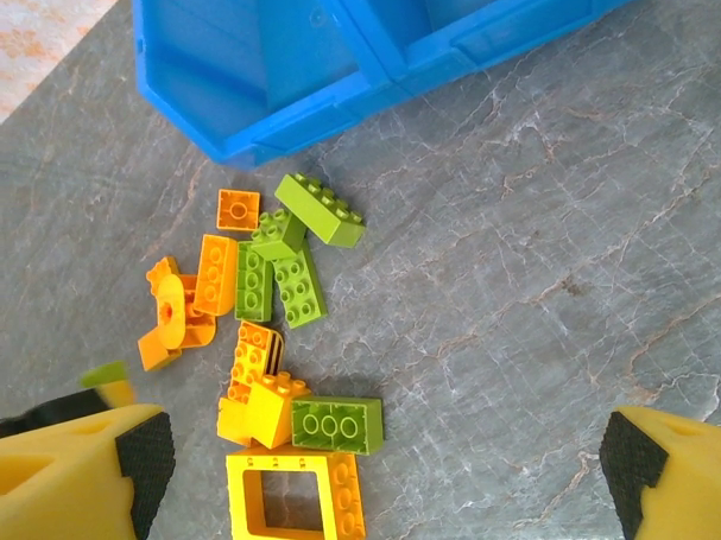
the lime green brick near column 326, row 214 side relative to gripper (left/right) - left
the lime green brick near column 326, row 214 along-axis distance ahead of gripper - 22.6 cm
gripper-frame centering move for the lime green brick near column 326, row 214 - left: 4.0 cm, down: 4.3 cm
